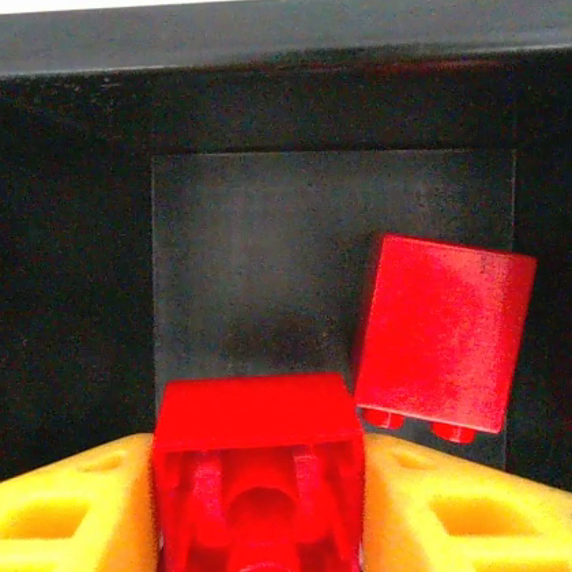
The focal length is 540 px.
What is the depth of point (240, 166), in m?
0.149
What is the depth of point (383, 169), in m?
0.143
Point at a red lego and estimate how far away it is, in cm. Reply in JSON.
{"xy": [255, 480], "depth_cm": 7.9}
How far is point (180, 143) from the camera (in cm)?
13.1
